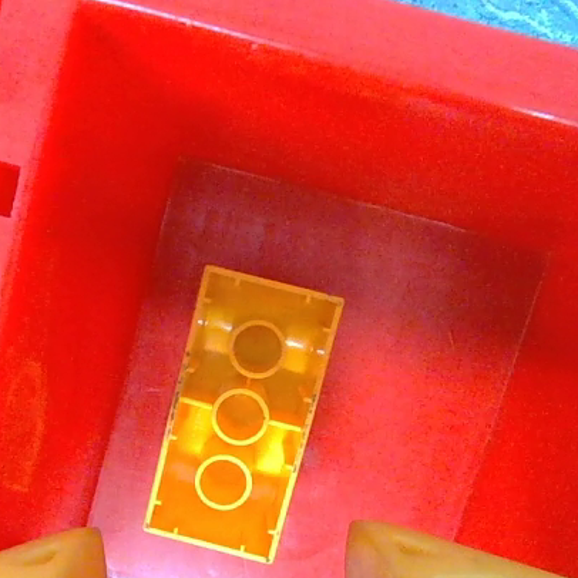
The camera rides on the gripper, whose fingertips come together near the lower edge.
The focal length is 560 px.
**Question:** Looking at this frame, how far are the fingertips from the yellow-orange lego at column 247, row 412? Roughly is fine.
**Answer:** 4 cm

